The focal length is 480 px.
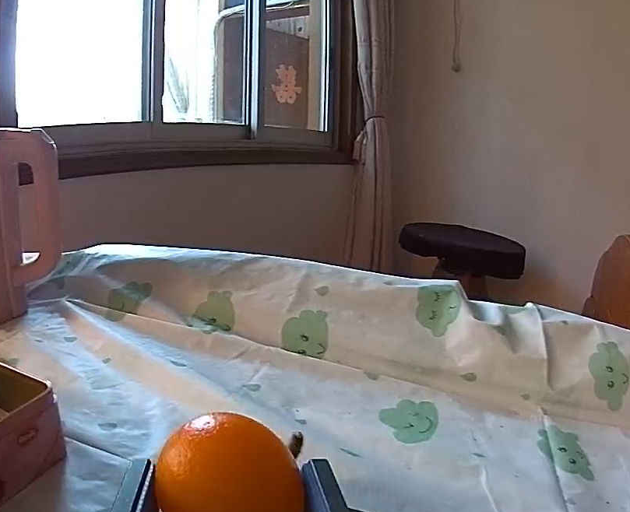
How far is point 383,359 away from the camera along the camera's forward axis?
0.400 m

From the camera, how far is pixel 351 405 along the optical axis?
1.128ft

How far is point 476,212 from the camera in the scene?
243.6 cm

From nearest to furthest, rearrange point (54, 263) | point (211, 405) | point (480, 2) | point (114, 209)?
point (211, 405) < point (54, 263) < point (114, 209) < point (480, 2)

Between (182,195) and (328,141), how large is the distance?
999 mm

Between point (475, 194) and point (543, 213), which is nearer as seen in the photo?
point (543, 213)

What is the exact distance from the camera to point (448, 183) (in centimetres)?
249.7

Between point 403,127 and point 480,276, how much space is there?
99.1 centimetres

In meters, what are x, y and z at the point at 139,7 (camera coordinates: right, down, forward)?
(-0.543, -0.883, 1.406)

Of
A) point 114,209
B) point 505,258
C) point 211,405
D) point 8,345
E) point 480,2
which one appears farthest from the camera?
point 480,2

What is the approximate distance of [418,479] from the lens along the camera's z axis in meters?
0.263

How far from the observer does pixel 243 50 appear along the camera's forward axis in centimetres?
185.1

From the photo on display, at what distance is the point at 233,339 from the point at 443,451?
0.208m

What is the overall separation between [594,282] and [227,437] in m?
2.133

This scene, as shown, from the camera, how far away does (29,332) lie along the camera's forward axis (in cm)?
40.2

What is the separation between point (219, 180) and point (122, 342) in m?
1.373

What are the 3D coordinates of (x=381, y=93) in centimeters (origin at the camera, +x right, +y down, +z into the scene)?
(35.6, -82.0, 230.5)

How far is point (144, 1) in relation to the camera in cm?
140.2

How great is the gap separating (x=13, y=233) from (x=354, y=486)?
1.387 ft

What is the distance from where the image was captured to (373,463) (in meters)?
0.275

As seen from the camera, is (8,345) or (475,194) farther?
(475,194)

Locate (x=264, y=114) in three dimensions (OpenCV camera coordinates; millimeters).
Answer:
(-199, -618, 2013)
